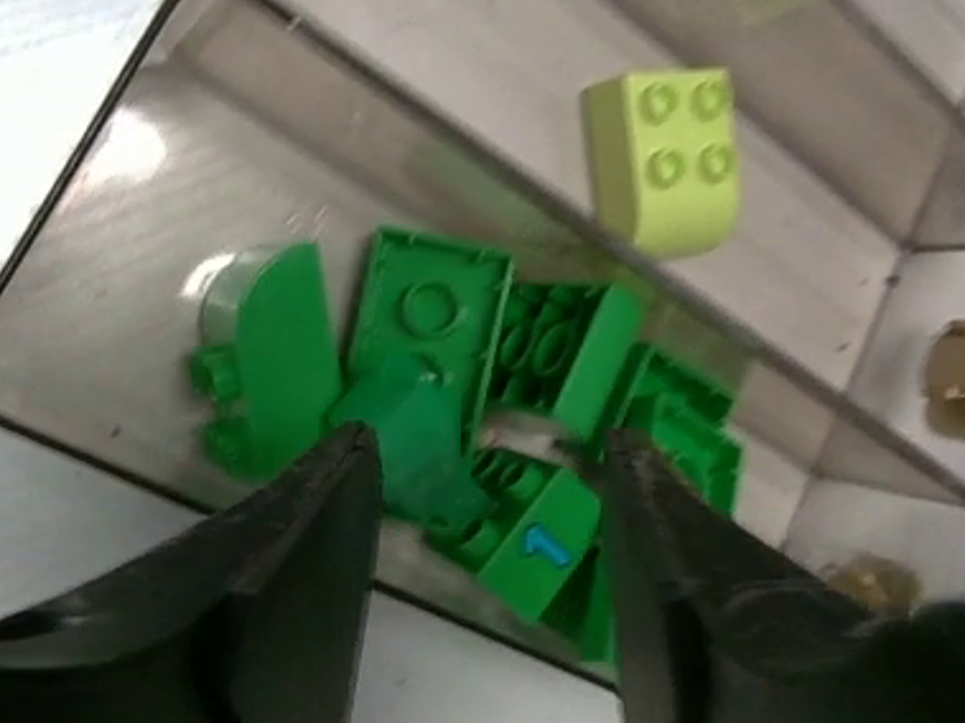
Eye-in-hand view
Question: With the wrist camera held in place, toward which side should the pale yellow-green lego located at (663,154) be moved to centre it horizontally in the image?
A. right B. left
Answer: B.

Question: Toward the dark green lego located at (569,332), how far does the pale yellow-green lego located at (663,154) need to go in each camera direction: left/right, up/down, forward/back?
A. 2 centimetres to the left, then 4 centimetres down, then 3 centimetres back B. 2 centimetres to the left, then 4 centimetres up, then 3 centimetres back C. 2 centimetres to the right, then 4 centimetres up, then 3 centimetres back D. 2 centimetres to the right, then 4 centimetres down, then 3 centimetres back
Answer: A.

Question: Hey, quick question: would the pale yellow-green lego located at (663,154) be too wide for the gripper if the fingers open to 8.2 centimetres?
A. No B. Yes
Answer: A.

